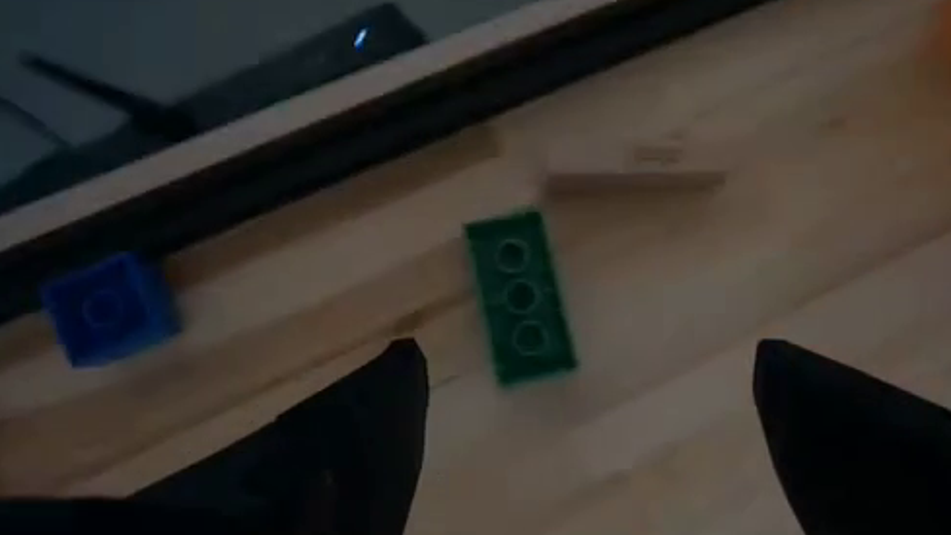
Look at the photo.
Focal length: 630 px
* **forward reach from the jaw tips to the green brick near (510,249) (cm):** 13.4
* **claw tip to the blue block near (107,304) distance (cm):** 20.4
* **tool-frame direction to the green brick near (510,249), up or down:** down
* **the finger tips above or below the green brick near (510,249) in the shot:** below
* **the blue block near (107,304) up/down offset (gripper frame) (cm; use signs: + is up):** -3.5
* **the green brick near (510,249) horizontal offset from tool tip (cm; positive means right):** -2.3
